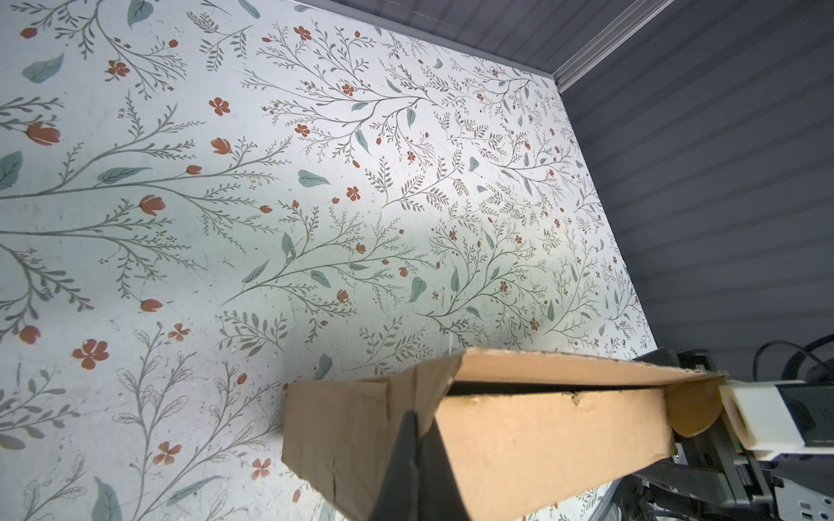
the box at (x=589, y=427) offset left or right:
right 3.9 in
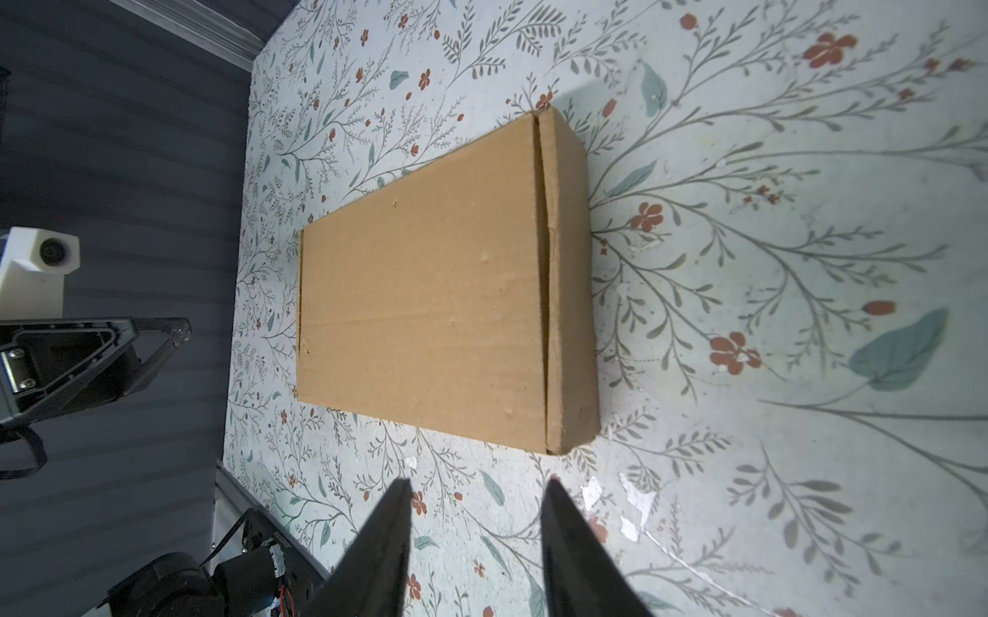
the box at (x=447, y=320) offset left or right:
left 0.6 in
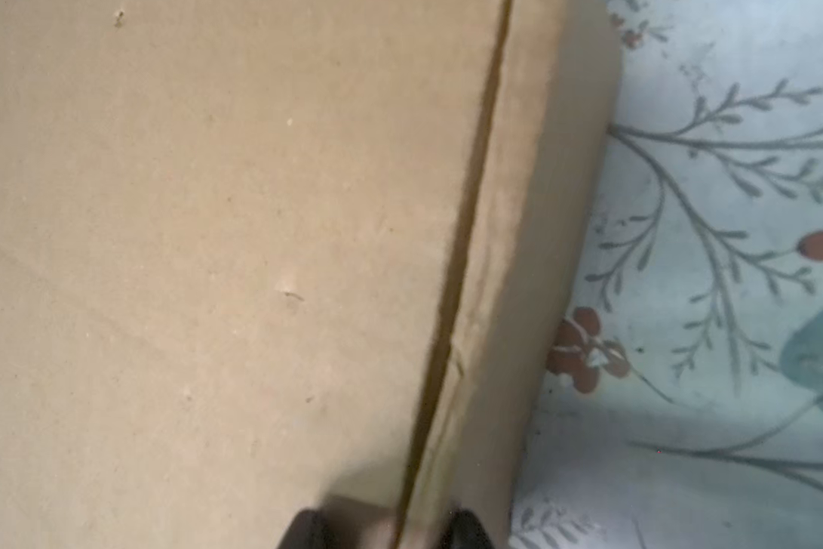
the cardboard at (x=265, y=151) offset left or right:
left 0.9 in
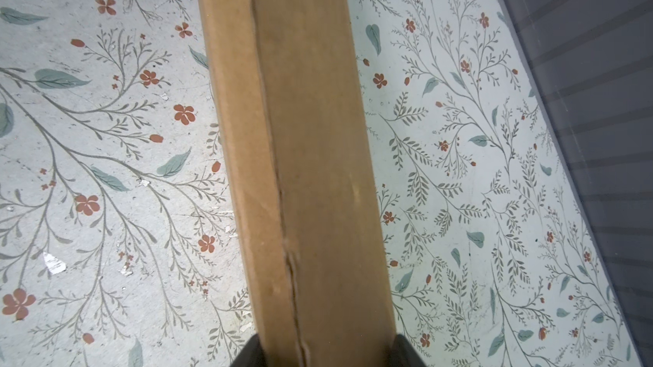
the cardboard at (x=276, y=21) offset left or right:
left 0.5 in
